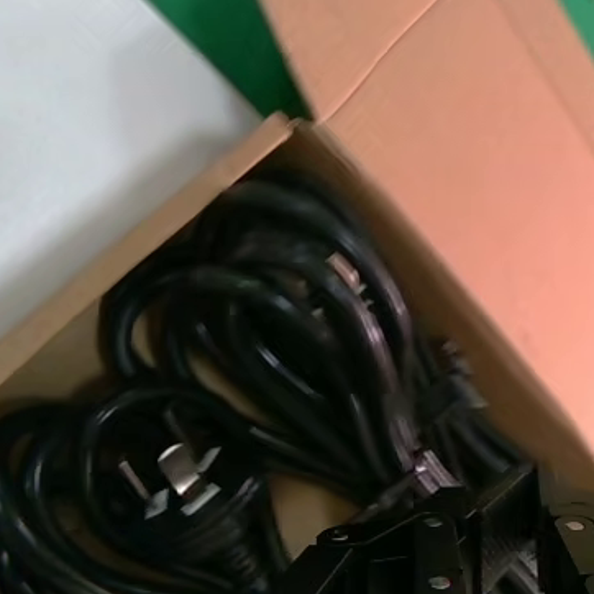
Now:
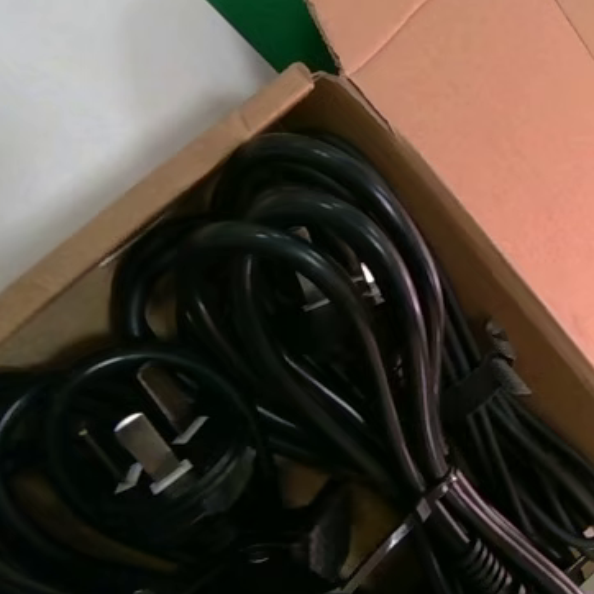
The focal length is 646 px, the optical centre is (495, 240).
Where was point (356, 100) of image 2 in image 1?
[329, 147]
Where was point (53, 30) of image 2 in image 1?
[47, 74]
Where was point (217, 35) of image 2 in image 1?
[199, 74]
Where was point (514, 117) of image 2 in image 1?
[475, 150]
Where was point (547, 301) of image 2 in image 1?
[500, 323]
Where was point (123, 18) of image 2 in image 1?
[112, 61]
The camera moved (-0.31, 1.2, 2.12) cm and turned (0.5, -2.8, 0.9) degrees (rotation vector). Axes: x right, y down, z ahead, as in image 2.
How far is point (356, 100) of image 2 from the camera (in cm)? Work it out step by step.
Same point in image 1: (329, 147)
Lens distortion: small
Corrected for the turn = (329, 147) rotated by (-0.5, 2.8, -0.9) degrees = (361, 156)
Shift in y = 156 - 100 = 56 px
Pixels from centre = 156 - 240 = -84 px
Depth = (focal length * move down - pixels from centre * move ahead) / shift = (646 * 1.2 - (-84) * 2.12) / 56 = (775.2 - (-178.08)) / 56 = 953.28 / 56 = 17.0 cm
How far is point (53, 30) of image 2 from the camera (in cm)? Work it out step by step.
Same point in image 1: (47, 74)
Lens distortion: too large to triangulate
Depth ~ 17.6 cm
